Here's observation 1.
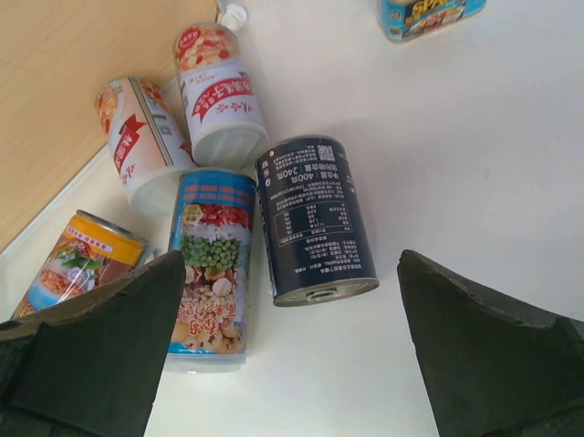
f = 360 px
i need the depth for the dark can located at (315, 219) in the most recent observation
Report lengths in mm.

Around 227 millimetres

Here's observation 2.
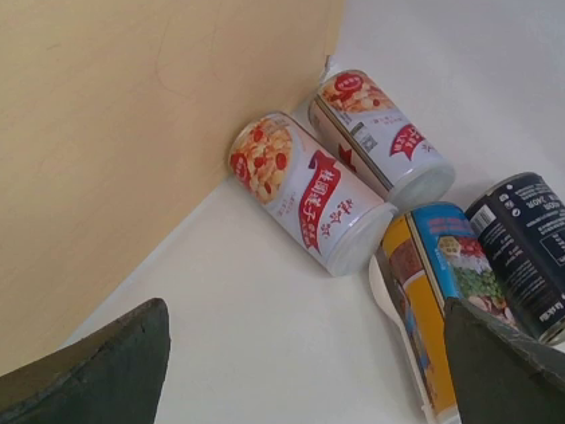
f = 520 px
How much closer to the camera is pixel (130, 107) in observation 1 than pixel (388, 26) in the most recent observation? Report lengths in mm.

300 millimetres

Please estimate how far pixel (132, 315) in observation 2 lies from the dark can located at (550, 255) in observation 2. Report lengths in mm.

Around 296 millimetres

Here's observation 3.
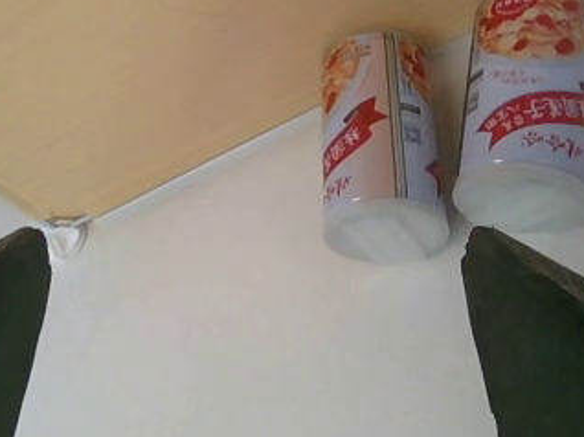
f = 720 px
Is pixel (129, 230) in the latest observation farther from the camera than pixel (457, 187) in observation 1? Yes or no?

Yes

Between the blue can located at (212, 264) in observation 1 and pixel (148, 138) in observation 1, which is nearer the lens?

The blue can located at (212, 264) in observation 1

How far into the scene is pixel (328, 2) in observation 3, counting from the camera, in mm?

Around 408 millimetres

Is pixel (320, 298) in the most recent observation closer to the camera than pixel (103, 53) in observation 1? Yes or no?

No

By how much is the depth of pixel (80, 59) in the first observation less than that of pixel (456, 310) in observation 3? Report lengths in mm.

80 millimetres

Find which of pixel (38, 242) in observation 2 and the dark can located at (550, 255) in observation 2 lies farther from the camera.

The dark can located at (550, 255) in observation 2

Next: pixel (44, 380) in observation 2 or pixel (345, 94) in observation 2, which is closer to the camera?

Pixel (44, 380) in observation 2

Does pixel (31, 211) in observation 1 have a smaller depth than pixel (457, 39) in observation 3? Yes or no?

Yes

